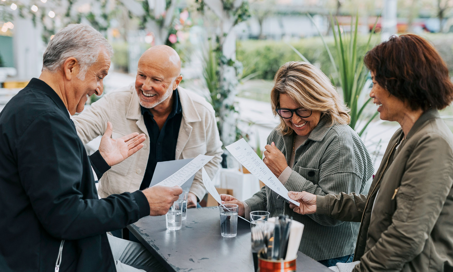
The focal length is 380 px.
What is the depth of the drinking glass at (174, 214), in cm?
175.6
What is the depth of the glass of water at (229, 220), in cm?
164.8
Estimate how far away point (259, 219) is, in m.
1.56
